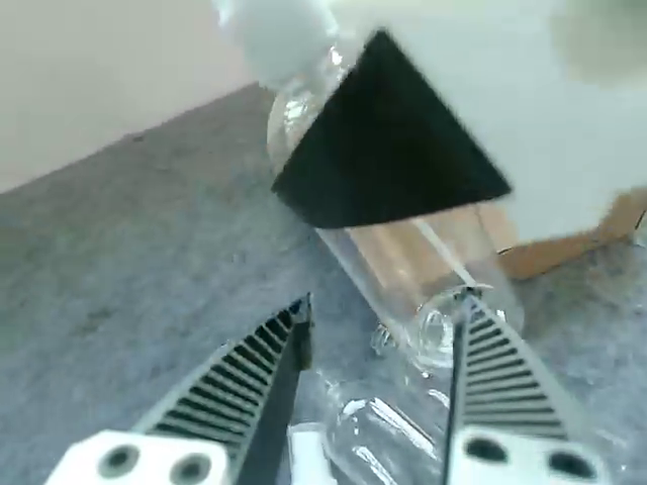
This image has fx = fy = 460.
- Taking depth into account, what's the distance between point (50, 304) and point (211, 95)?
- around 237 mm
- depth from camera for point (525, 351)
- around 96 mm
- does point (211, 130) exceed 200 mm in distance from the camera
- yes
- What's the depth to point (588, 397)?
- around 212 mm
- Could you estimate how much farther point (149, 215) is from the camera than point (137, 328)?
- around 66 mm
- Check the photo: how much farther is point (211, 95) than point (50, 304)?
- around 121 mm
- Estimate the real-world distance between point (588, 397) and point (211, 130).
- around 344 mm
